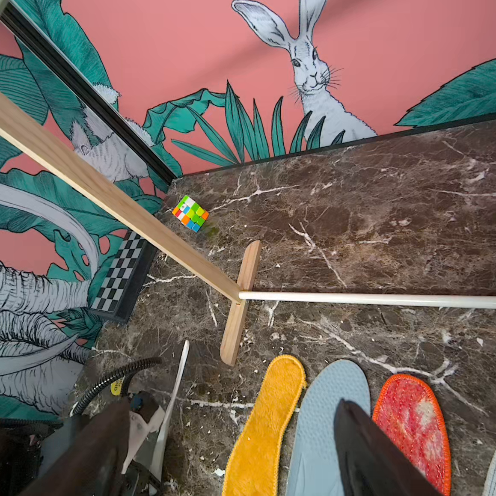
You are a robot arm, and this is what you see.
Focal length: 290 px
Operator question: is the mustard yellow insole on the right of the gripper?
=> Yep.
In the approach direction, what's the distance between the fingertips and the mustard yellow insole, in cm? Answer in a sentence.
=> It's 15.2 cm.
